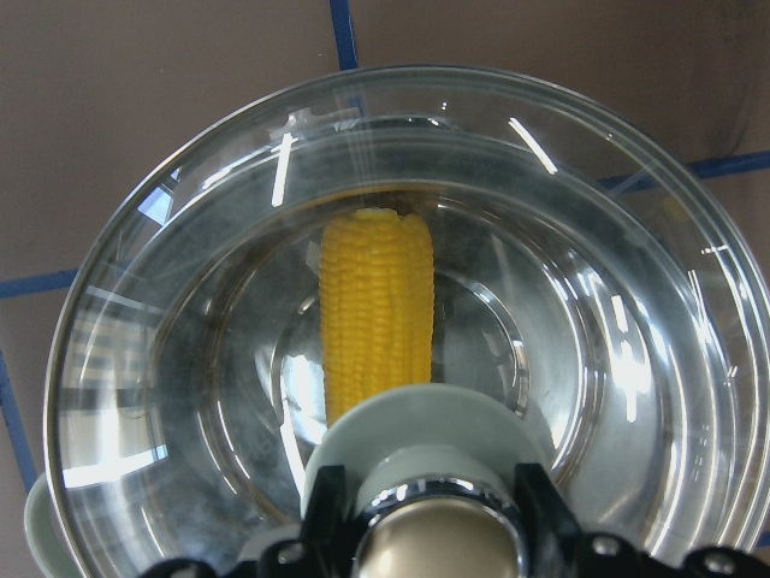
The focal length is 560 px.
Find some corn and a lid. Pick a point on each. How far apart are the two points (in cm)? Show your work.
Corn: at (375, 313), depth ≈ 23.3 cm
Lid: at (182, 363), depth ≈ 22.0 cm
Difference in the image plane ≈ 7.8 cm
Depth difference = 23.3 − 22.0 = 1.3 cm
Total distance = √(difference in the image plane² + depth difference²) = √(7.8² + 1.3²) = 7.9 cm
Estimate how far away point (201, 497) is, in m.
0.23
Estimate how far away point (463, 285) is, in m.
0.29
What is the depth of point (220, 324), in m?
0.24
